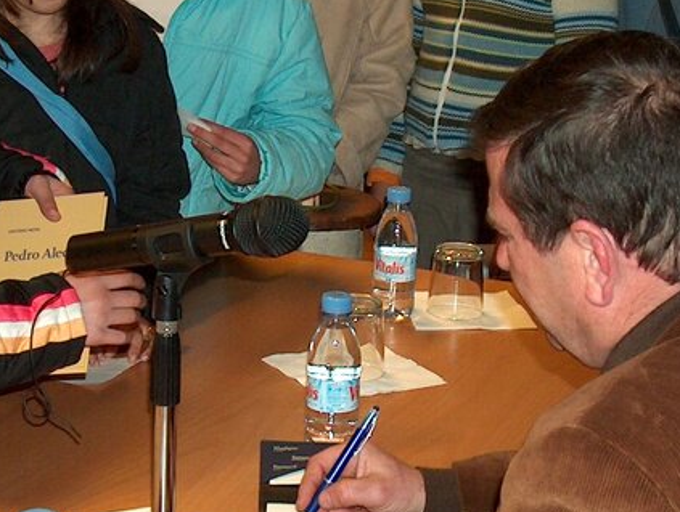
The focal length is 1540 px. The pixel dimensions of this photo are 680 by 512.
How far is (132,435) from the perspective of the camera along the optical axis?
84.7 inches

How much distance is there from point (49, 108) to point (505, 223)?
1.21 meters

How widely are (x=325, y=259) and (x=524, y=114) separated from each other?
1.76 m

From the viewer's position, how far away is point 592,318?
4.72 feet

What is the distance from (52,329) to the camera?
6.07 ft

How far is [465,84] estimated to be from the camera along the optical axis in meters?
3.77

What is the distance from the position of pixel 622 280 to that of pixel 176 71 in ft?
5.72

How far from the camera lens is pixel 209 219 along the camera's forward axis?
1.56 m

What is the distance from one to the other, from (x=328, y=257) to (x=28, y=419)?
3.56 feet

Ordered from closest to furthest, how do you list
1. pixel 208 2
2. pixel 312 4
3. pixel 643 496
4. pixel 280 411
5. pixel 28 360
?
pixel 643 496 → pixel 28 360 → pixel 280 411 → pixel 208 2 → pixel 312 4

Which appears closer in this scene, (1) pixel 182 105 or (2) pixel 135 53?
(2) pixel 135 53

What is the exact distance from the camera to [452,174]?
150 inches

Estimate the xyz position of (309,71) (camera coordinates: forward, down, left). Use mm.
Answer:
(2988, -358, 60)

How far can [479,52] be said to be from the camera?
3764 mm

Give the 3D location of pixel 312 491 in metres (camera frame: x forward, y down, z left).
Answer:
(1.82, 0.28, 0.03)

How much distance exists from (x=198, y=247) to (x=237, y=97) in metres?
1.47

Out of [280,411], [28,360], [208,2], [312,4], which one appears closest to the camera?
[28,360]

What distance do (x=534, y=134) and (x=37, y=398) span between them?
1099 mm

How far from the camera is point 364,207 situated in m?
3.16

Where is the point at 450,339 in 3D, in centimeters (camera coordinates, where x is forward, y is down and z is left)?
(271, 15, -19)

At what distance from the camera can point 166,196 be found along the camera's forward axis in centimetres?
261

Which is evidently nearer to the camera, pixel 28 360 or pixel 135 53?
pixel 28 360

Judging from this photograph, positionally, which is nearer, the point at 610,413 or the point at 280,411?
the point at 610,413
